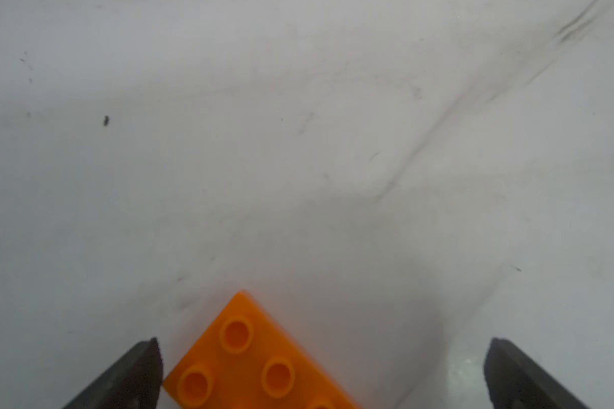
The orange eight-stud brick — depth (m)? Round it. 0.09 metres
Camera view: the orange eight-stud brick left or right of the gripper? left
